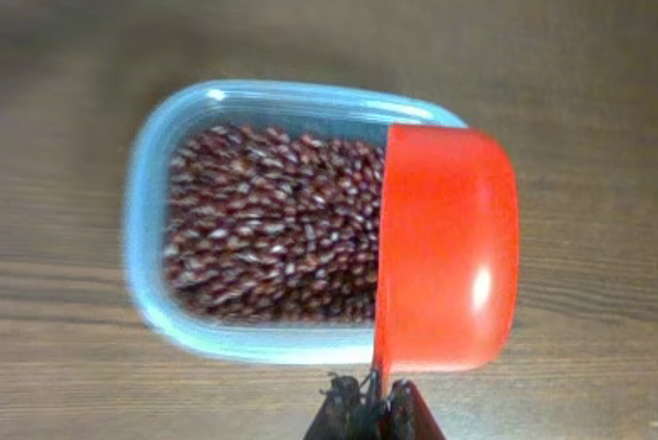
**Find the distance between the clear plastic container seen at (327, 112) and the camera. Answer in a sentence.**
In camera coordinates, the clear plastic container seen at (327, 112) has a depth of 25.3 cm.

